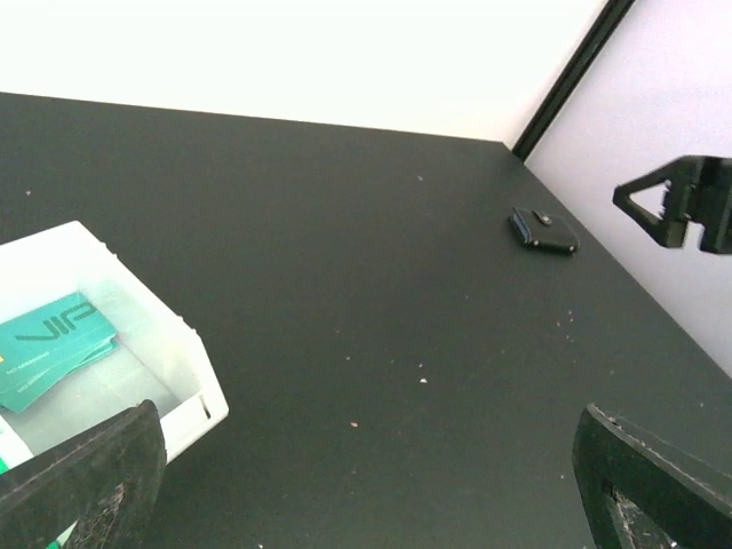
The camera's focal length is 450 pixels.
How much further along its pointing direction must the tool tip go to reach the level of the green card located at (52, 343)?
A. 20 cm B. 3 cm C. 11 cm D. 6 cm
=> A
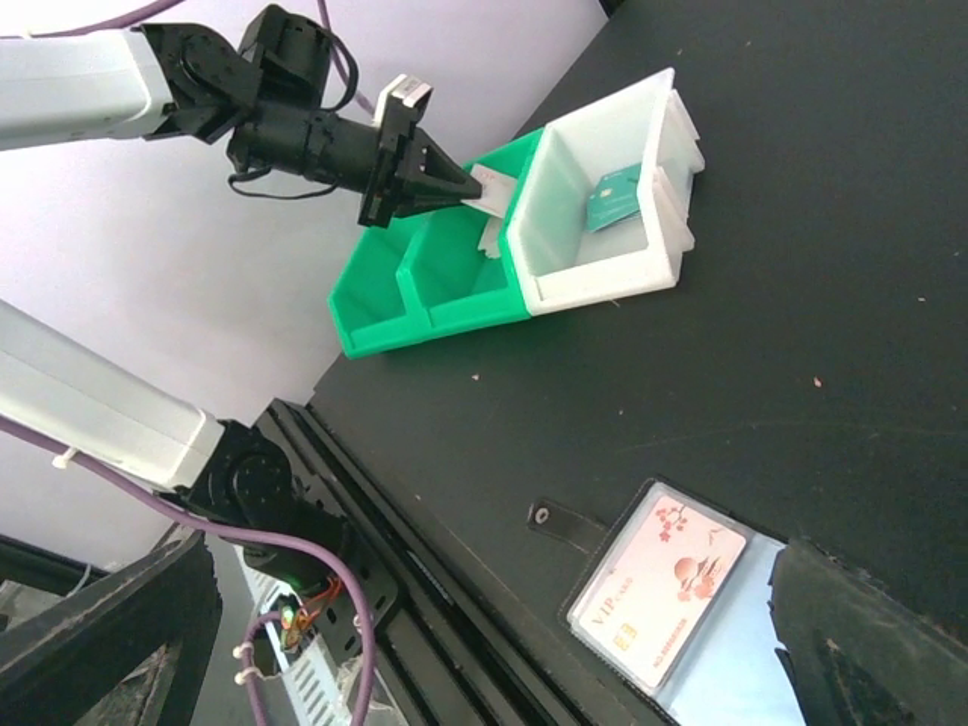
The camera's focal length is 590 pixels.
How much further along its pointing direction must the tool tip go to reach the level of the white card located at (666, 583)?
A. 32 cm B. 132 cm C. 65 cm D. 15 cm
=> D
